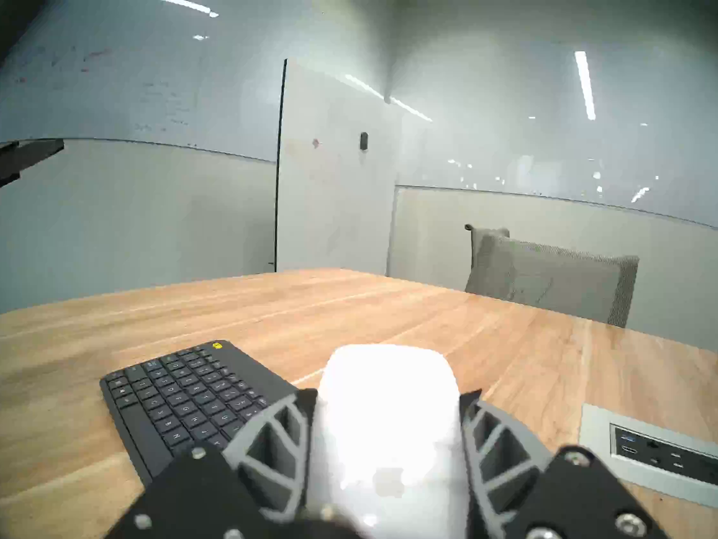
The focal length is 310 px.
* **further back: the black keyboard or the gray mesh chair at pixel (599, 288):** the gray mesh chair
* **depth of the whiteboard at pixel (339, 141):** 214 cm
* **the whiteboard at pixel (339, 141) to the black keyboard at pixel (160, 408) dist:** 231 cm
